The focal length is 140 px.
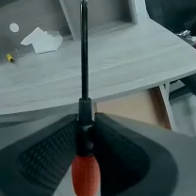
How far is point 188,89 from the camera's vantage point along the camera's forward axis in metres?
0.932

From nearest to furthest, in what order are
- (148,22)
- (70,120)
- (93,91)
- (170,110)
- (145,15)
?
(70,120), (93,91), (170,110), (148,22), (145,15)

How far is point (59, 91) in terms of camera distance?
34.5 cm

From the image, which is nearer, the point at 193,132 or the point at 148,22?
the point at 148,22

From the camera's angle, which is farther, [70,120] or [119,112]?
[119,112]

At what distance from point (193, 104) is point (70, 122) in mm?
1123

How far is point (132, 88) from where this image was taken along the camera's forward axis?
0.293m

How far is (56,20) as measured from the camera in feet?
1.870

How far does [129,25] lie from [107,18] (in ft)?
0.455

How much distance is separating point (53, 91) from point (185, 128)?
894 millimetres

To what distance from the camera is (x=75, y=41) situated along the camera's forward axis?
1.750ft

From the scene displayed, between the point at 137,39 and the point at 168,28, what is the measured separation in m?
0.602

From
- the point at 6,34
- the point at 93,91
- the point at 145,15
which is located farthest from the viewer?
the point at 6,34

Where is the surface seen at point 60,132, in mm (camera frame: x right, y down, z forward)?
(-24, 23, 96)

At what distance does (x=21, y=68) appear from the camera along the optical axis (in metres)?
0.490

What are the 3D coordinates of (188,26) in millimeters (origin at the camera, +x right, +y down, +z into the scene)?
(653, -445, 827)

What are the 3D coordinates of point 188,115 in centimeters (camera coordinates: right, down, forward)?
(61.1, 15.1, 94.9)

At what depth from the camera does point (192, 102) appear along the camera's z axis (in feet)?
3.258

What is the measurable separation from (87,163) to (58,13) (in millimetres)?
623

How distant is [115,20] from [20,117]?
55.0cm

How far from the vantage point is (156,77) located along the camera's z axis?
0.958 feet

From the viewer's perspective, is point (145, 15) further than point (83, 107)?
Yes

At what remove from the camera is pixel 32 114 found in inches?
13.06
